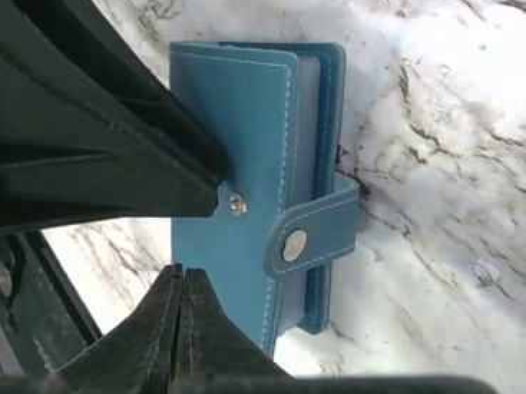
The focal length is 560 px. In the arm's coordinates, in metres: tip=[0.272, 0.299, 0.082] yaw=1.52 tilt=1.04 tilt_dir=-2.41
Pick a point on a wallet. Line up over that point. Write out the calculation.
Wallet: at (280, 227)
Spot straight below the gripper: (254, 260)
Error right in the image ≈ 0.008 m
Error up in the image ≈ 0.010 m
Image right, in the arm's axes = (cos(yaw), sin(yaw)) = (cos(1.52), sin(1.52)) = (0.051, 0.999)
Image up, in the arm's axes = (-sin(yaw), cos(yaw)) = (-0.999, 0.051)
Move = error right × image right + error up × image up = 0.008 × (0.051, 0.999) + 0.010 × (-0.999, 0.051) = (-0.010, 0.009) m
Target = tip + move = (0.272, 0.299) + (-0.010, 0.009) = (0.262, 0.308) m
Length of the move = √((-0.010)² + 0.009²) = 0.013 m
Already lined up (within 0.02 m)? 0.013 < 0.02, so yes
